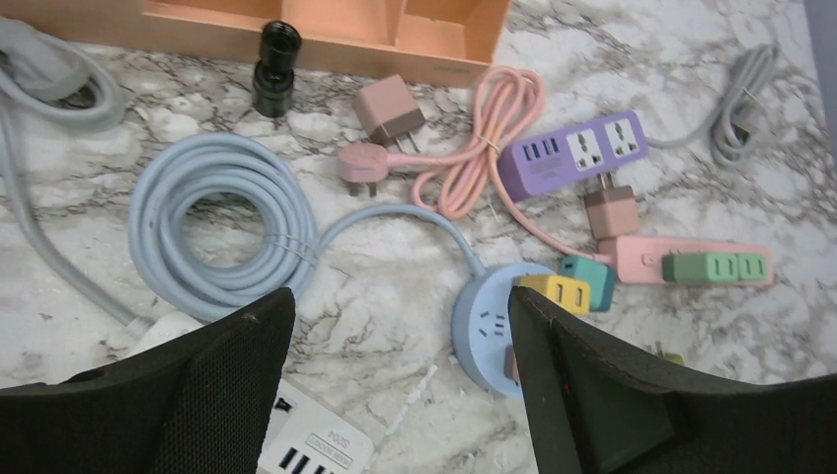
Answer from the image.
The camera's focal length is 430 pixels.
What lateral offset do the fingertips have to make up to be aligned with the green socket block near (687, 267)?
25 cm right, approximately.
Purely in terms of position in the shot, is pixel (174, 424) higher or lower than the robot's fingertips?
In the shot, pixel (174, 424) appears lower than the robot's fingertips.
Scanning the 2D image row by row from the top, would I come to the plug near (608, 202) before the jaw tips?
Yes.
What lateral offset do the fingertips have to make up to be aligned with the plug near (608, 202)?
18 cm right, approximately.
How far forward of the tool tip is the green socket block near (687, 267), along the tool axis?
Around 14 cm to go.
